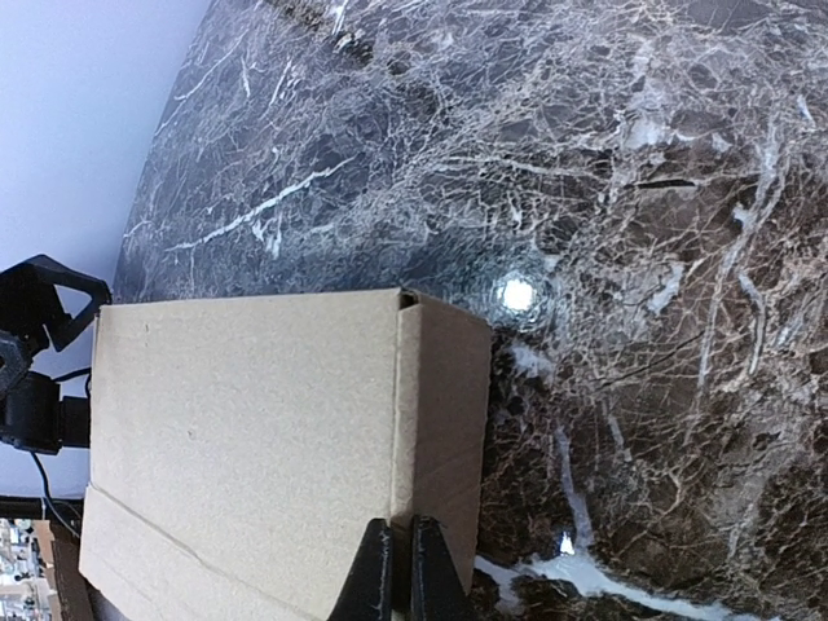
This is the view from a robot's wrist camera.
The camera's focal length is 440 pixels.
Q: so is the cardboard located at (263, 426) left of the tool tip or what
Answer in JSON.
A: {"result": true}
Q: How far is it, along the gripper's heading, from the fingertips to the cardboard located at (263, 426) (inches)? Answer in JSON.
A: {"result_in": 1.1}
